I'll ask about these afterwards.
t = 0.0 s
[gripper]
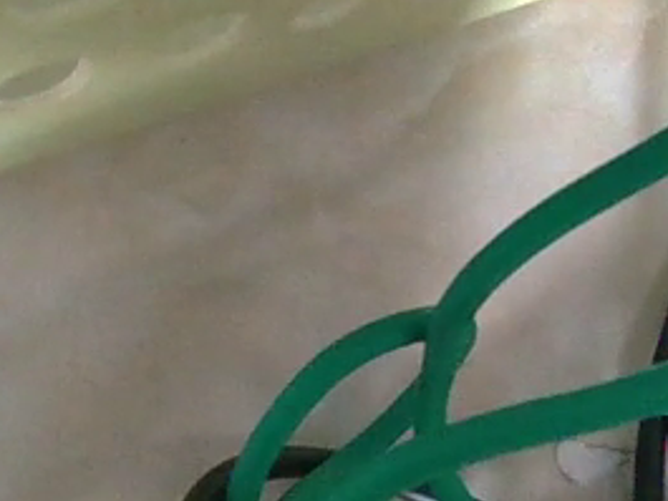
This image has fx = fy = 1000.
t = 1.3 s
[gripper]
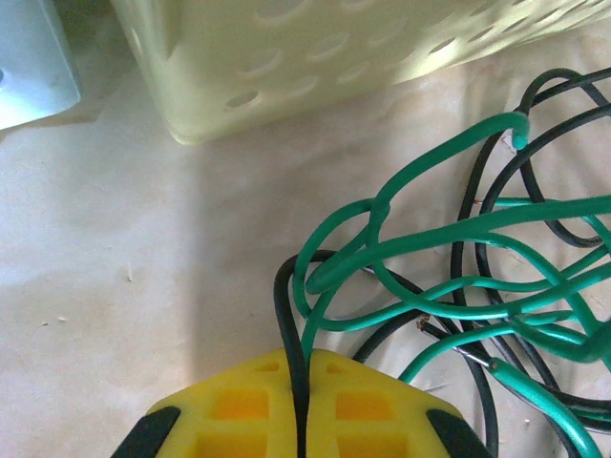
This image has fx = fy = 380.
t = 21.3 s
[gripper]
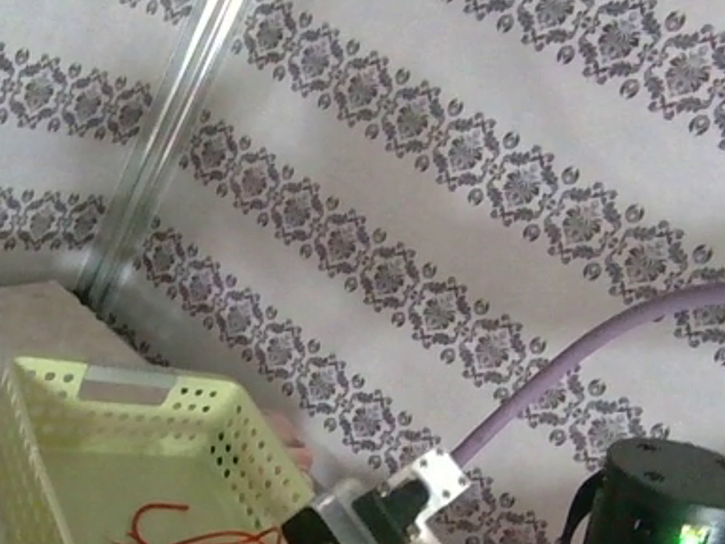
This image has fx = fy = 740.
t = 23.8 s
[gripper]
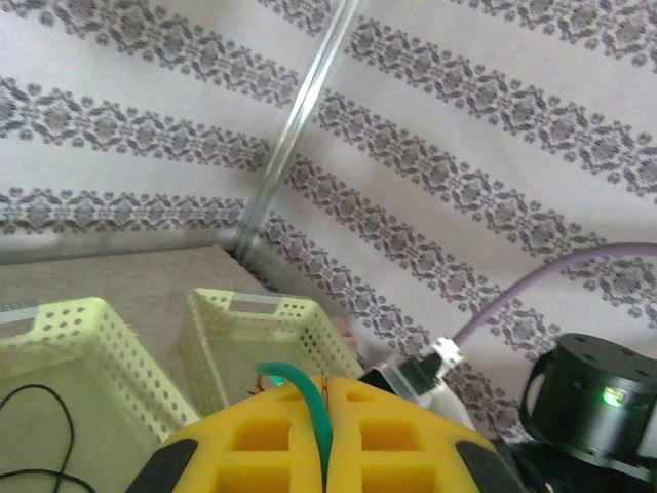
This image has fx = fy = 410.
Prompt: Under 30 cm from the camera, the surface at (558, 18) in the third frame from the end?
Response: Yes.

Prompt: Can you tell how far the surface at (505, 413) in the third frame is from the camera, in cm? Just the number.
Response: 29.1

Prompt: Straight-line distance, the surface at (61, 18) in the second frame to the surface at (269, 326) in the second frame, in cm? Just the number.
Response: 9.4

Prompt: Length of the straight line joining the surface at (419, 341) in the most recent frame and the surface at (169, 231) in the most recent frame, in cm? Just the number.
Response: 48.3

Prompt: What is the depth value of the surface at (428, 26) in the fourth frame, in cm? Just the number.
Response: 64.3

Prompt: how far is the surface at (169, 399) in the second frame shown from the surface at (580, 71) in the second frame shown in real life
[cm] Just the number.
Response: 18.9

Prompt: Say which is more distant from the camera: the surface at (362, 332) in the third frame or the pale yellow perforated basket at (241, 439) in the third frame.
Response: surface at (362, 332) in the third frame

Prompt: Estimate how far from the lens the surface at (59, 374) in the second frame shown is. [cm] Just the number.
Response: 8.0

